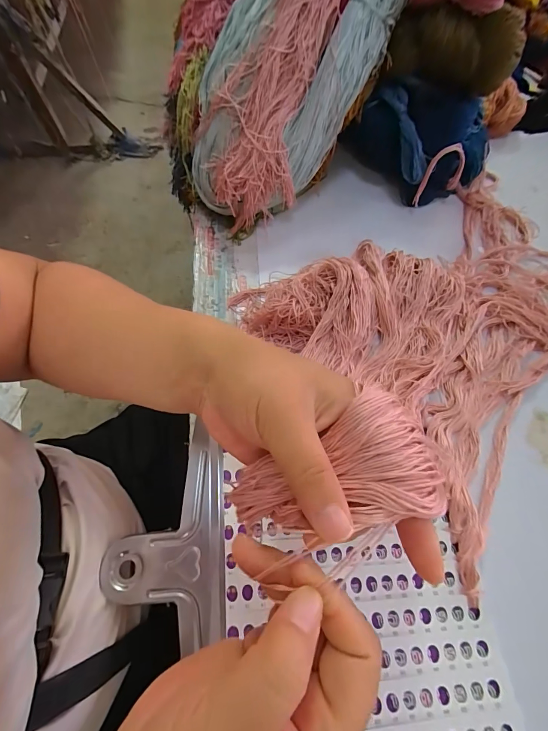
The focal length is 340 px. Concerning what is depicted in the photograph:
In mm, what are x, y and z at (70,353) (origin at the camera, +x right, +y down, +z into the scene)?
(-159, -9, 264)

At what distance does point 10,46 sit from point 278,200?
1.340 m

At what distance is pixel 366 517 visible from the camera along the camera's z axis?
146 mm

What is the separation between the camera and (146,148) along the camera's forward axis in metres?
1.367

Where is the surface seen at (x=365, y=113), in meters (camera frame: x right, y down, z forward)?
(0.121, -0.330, 0.446)

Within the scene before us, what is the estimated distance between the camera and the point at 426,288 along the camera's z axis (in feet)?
1.242

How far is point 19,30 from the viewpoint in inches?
41.55

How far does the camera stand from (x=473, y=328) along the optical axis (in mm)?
383

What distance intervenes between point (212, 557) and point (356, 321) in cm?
26.9

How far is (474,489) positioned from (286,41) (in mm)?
490

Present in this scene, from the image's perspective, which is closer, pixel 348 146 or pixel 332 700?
pixel 332 700

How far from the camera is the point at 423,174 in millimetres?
426

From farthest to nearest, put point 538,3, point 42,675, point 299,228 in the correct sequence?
1. point 538,3
2. point 299,228
3. point 42,675

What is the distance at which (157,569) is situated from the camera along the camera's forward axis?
0.302 m

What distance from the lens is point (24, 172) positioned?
1.408 metres

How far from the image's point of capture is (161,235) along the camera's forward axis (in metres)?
1.247

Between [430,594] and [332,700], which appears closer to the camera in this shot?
[332,700]

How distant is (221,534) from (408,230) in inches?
17.61

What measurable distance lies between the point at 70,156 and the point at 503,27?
1.555m

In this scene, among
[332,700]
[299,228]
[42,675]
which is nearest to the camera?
[332,700]

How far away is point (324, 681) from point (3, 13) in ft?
5.513

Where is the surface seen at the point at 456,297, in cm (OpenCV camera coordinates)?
(20.6, -7.6, 38.3)

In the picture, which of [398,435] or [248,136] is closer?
[398,435]
